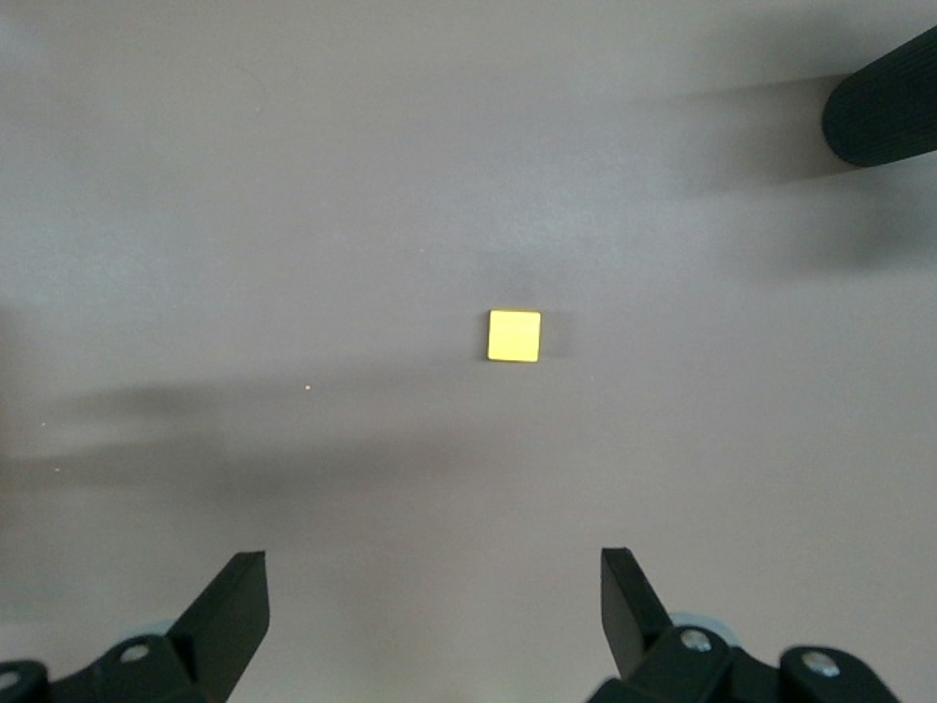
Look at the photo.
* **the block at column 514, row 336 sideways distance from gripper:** right 2.2 in
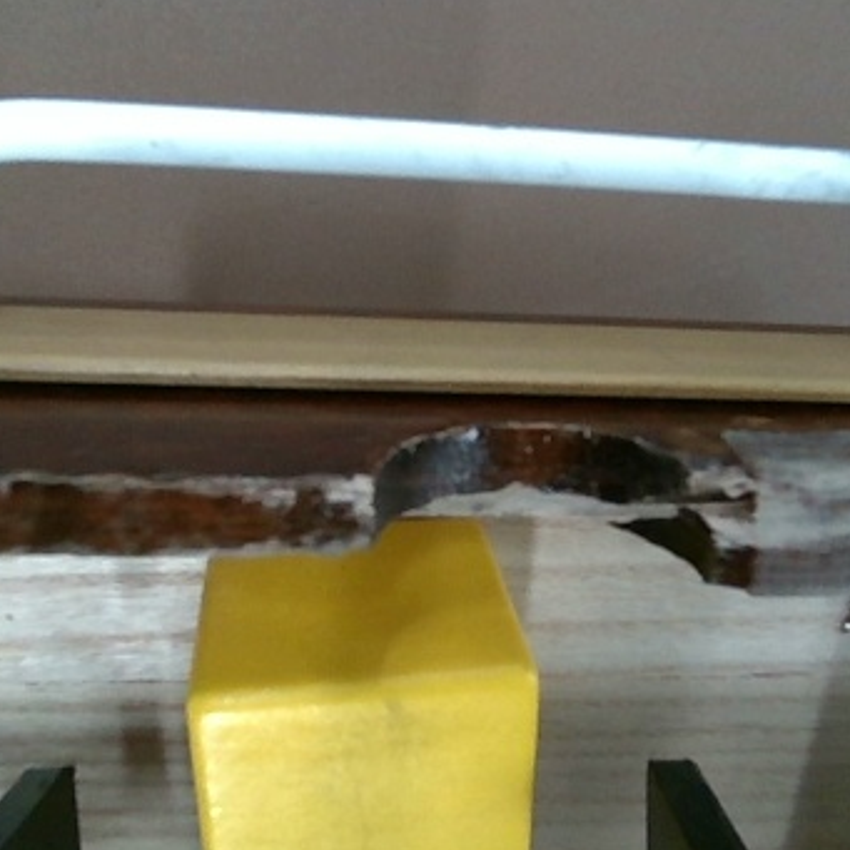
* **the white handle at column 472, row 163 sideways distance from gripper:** right 0.6 in
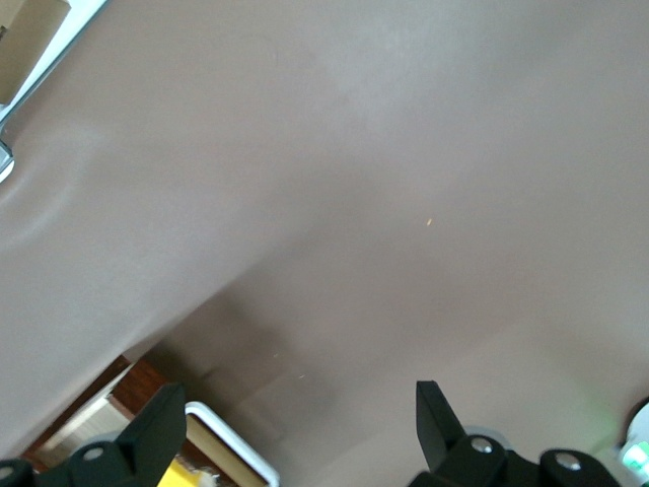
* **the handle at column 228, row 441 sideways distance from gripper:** left 4.4 in
